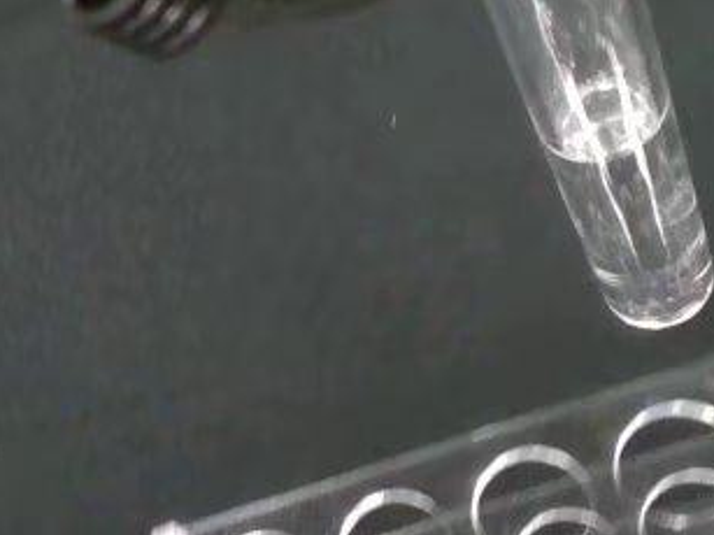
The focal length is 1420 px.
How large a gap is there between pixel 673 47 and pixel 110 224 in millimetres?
145

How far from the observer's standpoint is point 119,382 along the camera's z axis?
347 mm

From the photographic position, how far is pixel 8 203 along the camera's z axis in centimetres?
38.2

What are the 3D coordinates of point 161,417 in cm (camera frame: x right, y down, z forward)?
(-4.7, 3.6, 33.9)

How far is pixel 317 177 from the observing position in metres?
0.36

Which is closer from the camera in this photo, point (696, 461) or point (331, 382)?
point (696, 461)

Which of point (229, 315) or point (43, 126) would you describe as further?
point (43, 126)

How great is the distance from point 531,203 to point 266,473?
88 millimetres

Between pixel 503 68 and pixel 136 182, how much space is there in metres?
0.10

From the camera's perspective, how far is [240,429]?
332 millimetres

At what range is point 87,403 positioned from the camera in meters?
0.35

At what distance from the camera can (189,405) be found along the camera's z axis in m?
0.34

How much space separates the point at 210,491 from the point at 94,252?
0.08 meters

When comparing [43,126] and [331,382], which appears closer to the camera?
[331,382]

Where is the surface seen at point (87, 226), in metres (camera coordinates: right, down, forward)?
(-0.071, -0.011, 0.371)

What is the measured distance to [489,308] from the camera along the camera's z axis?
329 mm

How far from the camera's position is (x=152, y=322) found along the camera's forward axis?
1.155 feet

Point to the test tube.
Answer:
(598, 122)
